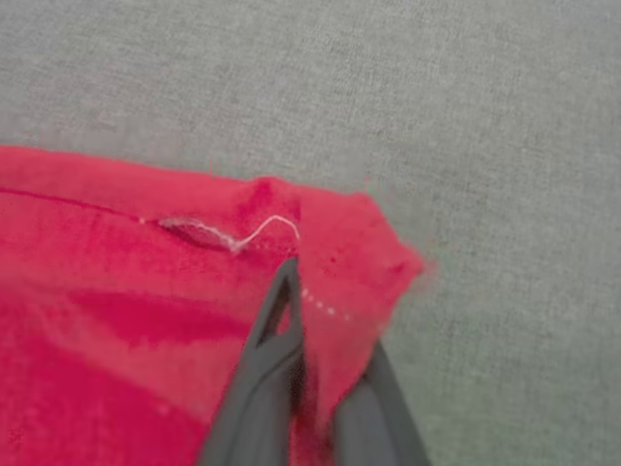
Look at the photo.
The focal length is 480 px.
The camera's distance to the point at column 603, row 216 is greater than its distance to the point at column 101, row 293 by 28 mm.
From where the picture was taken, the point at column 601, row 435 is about 174 mm away.
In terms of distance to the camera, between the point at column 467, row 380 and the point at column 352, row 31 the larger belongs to the point at column 352, row 31.
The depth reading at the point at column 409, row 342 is 181 mm.
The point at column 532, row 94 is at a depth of 224 mm.
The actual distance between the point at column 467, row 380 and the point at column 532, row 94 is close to 136 mm.
